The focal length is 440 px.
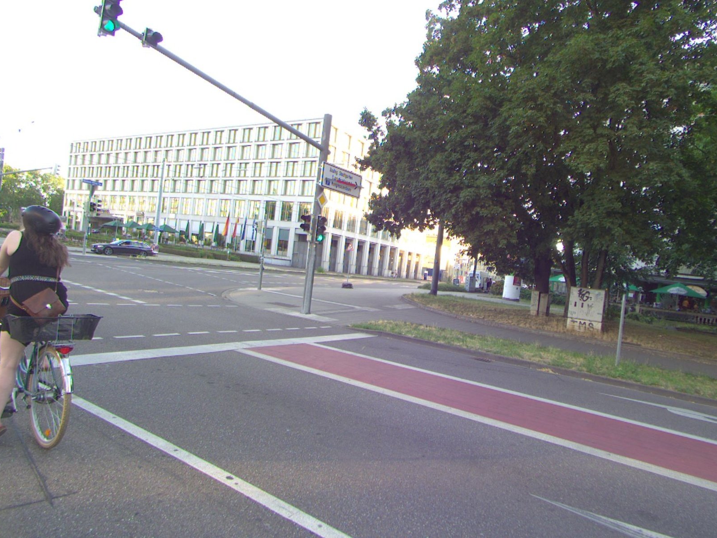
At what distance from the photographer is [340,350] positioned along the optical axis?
894 centimetres

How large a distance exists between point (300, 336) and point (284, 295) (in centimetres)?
992

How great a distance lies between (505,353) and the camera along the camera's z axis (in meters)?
10.3

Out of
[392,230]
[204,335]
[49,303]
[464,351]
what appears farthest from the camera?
[392,230]

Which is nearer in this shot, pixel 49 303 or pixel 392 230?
pixel 49 303

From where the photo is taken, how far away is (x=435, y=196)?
51.3ft

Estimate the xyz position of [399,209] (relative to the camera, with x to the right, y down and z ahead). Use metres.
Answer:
(1.68, -2.33, 18.08)

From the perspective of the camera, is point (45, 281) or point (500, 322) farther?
point (500, 322)

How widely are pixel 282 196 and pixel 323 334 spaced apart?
64.5 meters

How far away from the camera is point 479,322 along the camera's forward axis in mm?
16730

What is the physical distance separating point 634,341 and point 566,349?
3396mm

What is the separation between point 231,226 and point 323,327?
71696 millimetres

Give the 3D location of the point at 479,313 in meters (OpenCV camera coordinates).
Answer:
(5.19, 1.83, 18.67)

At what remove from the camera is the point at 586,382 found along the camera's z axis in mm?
8640

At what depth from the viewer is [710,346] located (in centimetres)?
1429

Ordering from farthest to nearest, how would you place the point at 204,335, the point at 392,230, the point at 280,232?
1. the point at 280,232
2. the point at 392,230
3. the point at 204,335

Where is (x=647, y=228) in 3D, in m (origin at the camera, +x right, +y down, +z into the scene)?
(8.33, -1.13, 12.30)

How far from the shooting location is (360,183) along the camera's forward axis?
617 inches

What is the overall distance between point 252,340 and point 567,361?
7.17 meters

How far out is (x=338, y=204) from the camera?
73595mm

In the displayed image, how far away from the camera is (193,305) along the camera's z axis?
13.8m

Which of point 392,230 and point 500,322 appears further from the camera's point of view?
point 392,230

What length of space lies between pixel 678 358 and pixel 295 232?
205 feet
